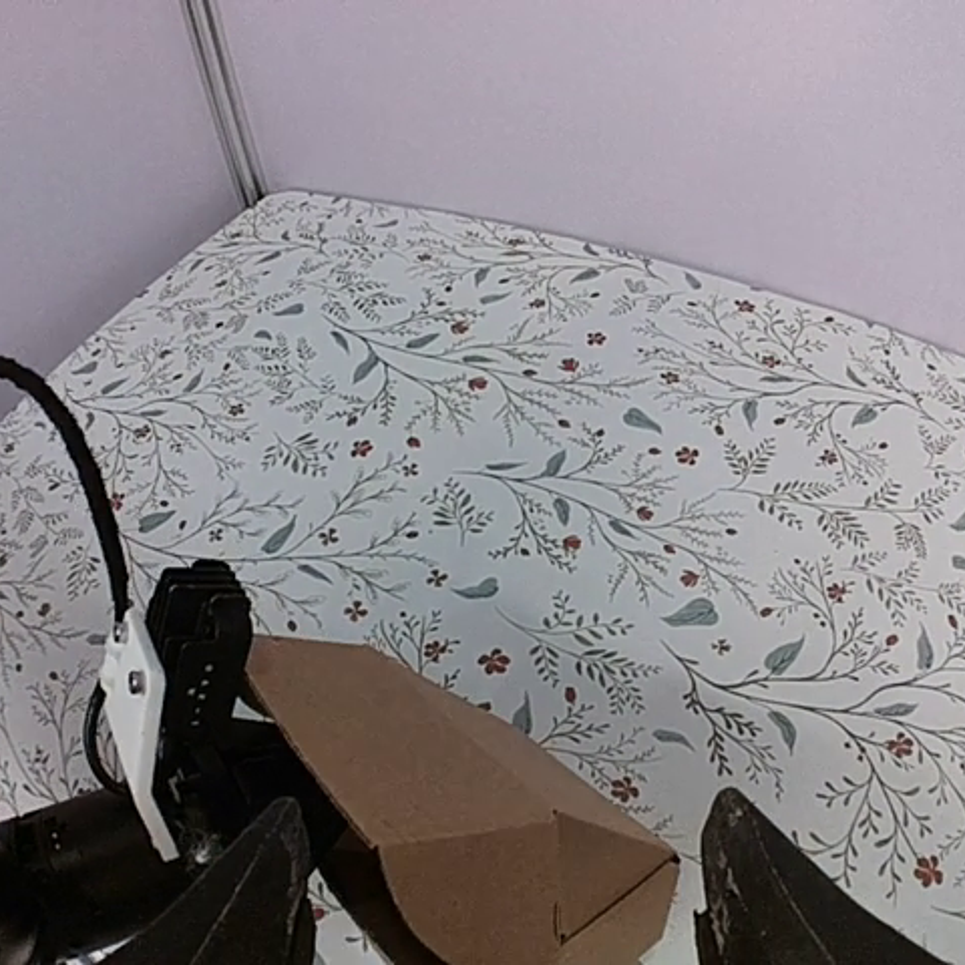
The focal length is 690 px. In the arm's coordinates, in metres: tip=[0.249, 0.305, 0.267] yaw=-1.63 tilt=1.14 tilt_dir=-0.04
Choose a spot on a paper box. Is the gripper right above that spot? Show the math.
Paper box: pixel (481, 855)
Where the gripper would land: (516, 892)
Offset right in the image ≈ -0.009 m
Offset up in the image ≈ 0.009 m
Image right, in the arm's axes = (cos(yaw), sin(yaw)) = (cos(-1.63), sin(-1.63)) = (-0.059, -0.998)
Image up, in the arm's axes = (-sin(yaw), cos(yaw)) = (0.998, -0.059)
Move = offset right × image right + offset up × image up = -0.009 × (-0.059, -0.998) + 0.009 × (0.998, -0.059) = (0.010, 0.008) m
New position = tip + move = (0.249, 0.305) + (0.010, 0.008) = (0.259, 0.313) m
Distance to move = √(0.010² + 0.008²) = 0.013 m
Lined up (within 0.02 m)? 0.013 < 0.02, so yes
